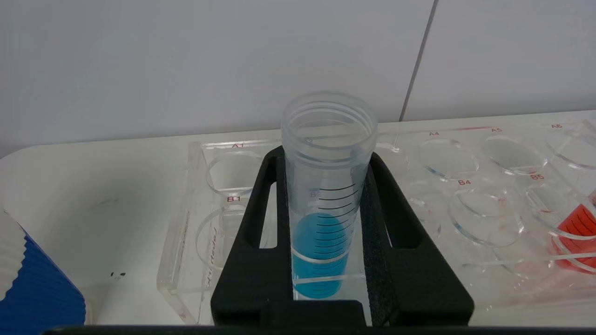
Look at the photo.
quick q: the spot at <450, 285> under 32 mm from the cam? no
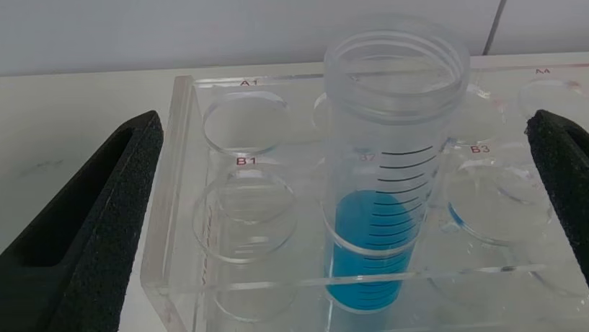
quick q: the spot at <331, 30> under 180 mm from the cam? no
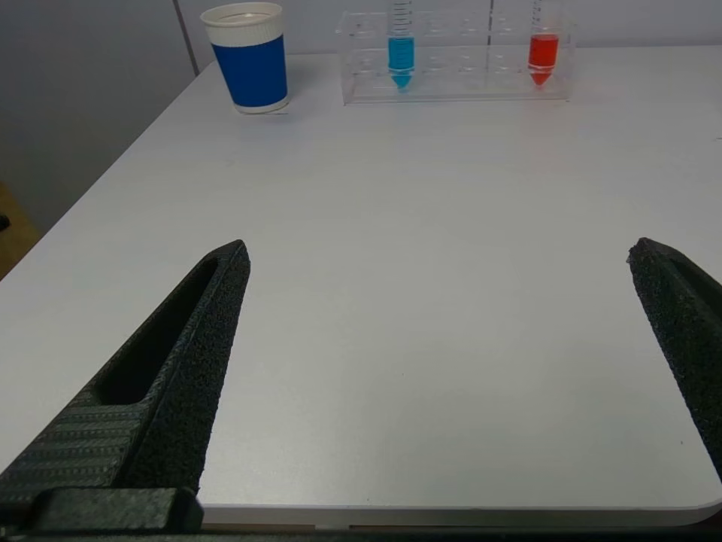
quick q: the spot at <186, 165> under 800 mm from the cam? yes
